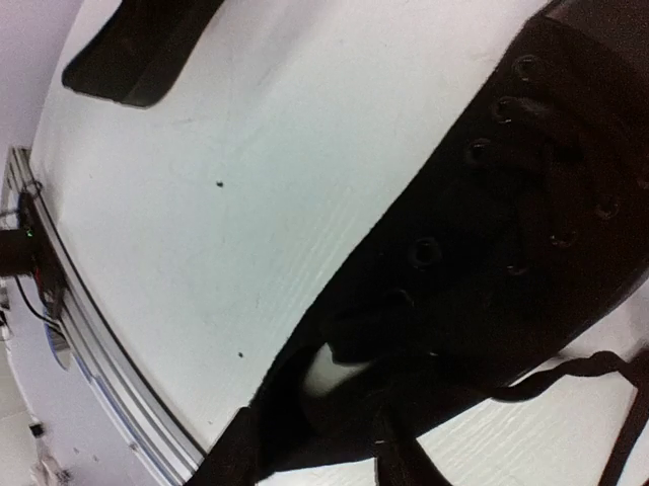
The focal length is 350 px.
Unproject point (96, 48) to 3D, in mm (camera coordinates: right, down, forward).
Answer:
(-141, -125, 169)

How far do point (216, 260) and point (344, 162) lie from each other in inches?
3.99

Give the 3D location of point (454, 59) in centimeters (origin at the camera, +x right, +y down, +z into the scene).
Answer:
(6.3, -8.5, 13.7)

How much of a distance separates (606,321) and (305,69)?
0.193 metres

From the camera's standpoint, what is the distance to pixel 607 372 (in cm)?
11.1

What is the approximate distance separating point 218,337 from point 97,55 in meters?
0.202

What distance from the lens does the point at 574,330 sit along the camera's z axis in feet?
0.295

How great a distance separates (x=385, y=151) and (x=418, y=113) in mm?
23

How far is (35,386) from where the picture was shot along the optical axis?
0.455 meters

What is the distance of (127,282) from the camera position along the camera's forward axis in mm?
267

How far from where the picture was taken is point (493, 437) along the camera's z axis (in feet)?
0.455

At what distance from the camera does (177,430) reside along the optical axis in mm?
247

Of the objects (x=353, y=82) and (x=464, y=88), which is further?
(x=353, y=82)

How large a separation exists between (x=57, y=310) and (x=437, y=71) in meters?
0.432

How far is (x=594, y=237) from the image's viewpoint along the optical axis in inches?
3.13

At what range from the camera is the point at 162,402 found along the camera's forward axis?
260 millimetres

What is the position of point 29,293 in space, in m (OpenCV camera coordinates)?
(-0.449, 0.078, 0.415)

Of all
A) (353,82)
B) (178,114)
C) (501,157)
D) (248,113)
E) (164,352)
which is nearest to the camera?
(501,157)

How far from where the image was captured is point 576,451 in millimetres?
117

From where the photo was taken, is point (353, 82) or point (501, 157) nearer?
point (501, 157)

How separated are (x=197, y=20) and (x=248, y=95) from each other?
0.075 meters

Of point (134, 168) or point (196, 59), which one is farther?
point (134, 168)

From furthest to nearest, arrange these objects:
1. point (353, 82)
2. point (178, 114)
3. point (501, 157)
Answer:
1. point (178, 114)
2. point (353, 82)
3. point (501, 157)
